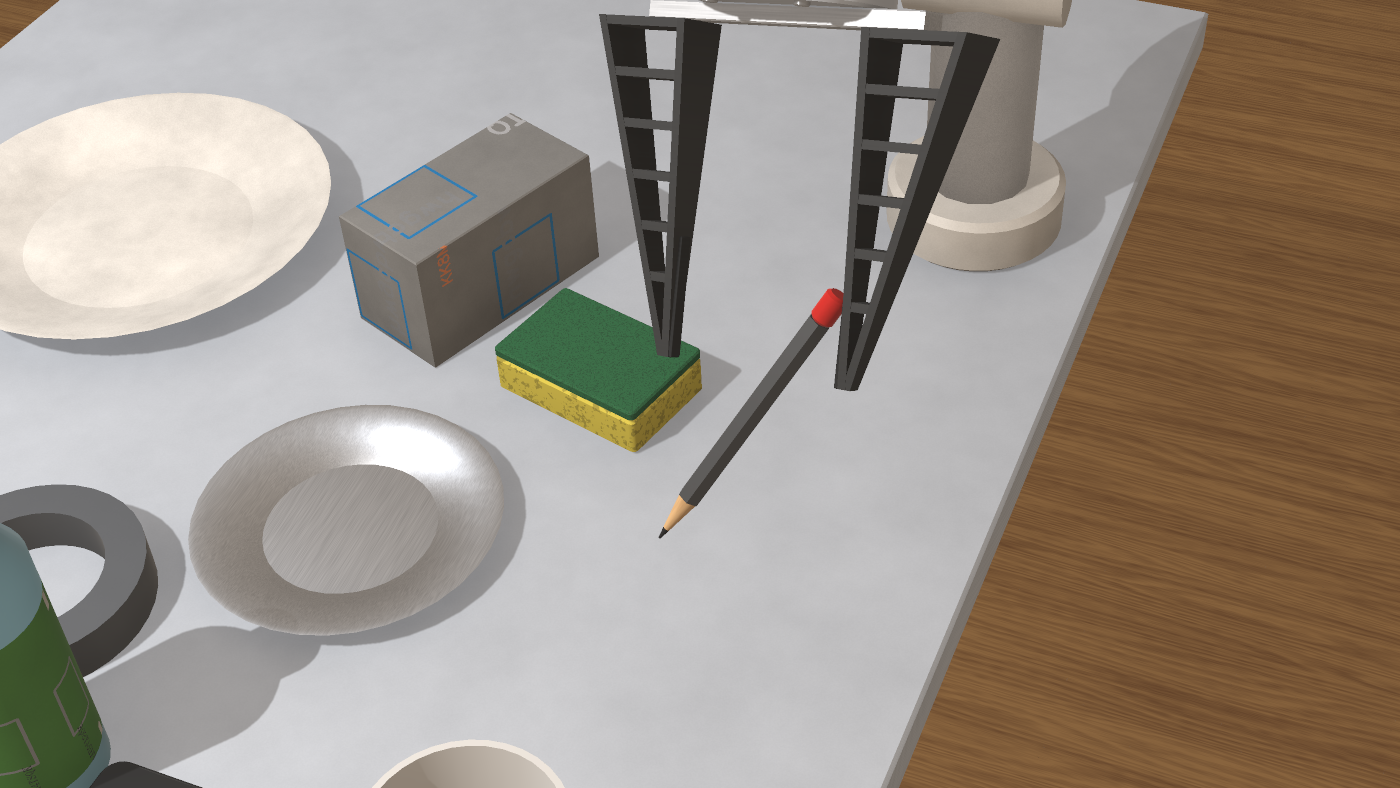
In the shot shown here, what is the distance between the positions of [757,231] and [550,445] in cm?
20.8

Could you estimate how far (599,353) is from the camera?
0.986m

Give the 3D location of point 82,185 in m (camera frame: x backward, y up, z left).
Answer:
(-1.158, 0.129, 0.384)

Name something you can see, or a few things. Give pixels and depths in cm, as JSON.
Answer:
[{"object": "pencil", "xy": [757, 405], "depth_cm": 58.4}]

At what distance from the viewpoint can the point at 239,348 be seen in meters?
1.047

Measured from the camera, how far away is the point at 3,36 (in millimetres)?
2937

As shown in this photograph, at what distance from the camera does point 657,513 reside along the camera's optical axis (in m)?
0.941

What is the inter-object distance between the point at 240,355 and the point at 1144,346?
1496mm

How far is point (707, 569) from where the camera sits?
91.3 cm

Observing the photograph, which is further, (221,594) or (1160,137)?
(1160,137)

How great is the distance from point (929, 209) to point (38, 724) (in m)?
0.460

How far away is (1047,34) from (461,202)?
451 mm

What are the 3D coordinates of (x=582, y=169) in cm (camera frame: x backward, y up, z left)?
(-104.3, 12.6, 6.6)

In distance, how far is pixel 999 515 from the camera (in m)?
0.933

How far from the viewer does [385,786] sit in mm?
732

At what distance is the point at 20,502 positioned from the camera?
931 millimetres

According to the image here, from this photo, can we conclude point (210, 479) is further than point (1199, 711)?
No

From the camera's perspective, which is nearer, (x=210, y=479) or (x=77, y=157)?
(x=210, y=479)
